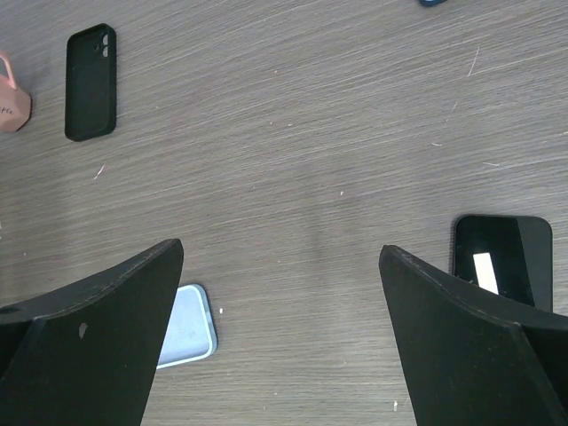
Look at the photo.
**Estimate the camera's range to point [485, 22].**
31.0 centimetres

**Find the distance between point [317, 145] and point [485, 22].**
18.6 centimetres

**What depth does the camera see point [302, 52] at?**
36.5 centimetres

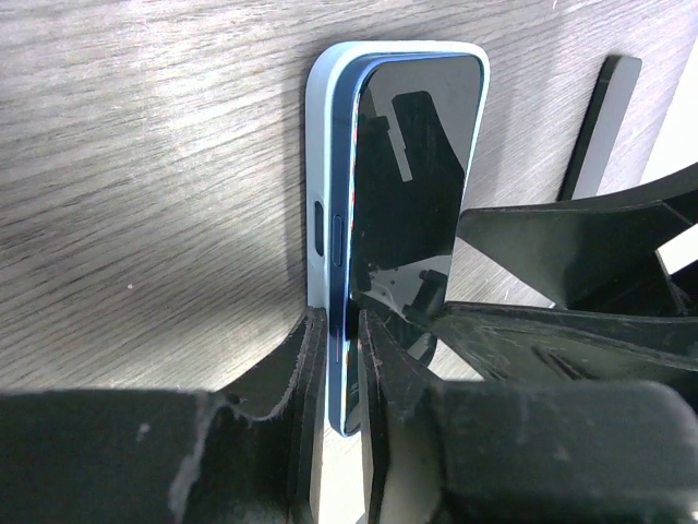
**Estimate the camera's range to point [669, 119].**
50.9 centimetres

**Find the distance between point [99, 24] and point [669, 119].**
62.1 centimetres

**What depth does the camera see point [603, 205] at?**
18.8 centimetres

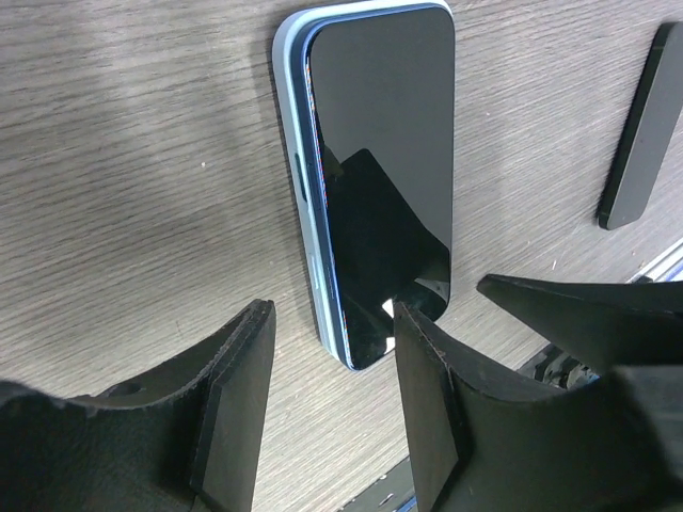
**Estimate the camera's range to point [65, 194].**
12.0 centimetres

**Find the distance between point [65, 194] and point [367, 404].**
19.4 centimetres

**What depth does the camera see point [25, 191] at?**
11.4 centimetres

